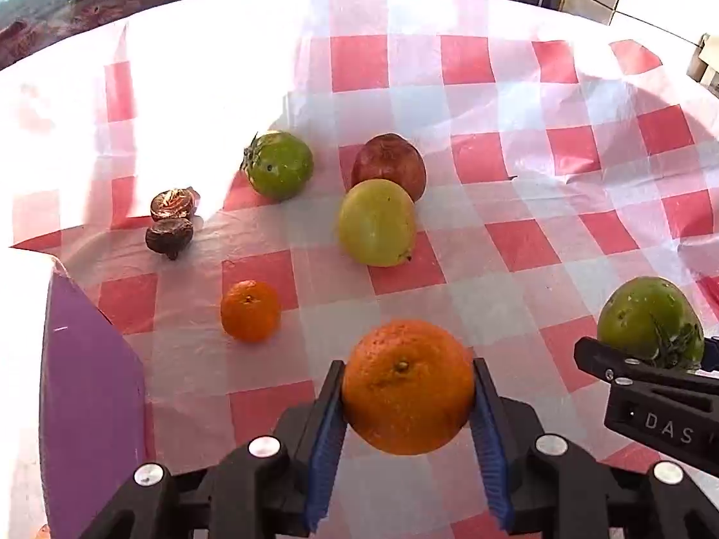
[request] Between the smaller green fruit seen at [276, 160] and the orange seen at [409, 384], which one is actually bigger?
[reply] smaller green fruit
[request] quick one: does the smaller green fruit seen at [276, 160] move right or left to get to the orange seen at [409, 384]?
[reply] right
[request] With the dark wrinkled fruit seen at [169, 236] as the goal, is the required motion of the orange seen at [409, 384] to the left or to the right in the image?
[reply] left
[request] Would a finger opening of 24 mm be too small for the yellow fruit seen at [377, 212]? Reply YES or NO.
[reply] YES.
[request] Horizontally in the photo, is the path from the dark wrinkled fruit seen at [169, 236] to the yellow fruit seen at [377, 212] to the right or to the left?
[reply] right
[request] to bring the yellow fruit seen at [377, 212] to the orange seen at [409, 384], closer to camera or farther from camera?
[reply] closer
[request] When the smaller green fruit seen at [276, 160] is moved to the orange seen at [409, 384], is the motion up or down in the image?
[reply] down
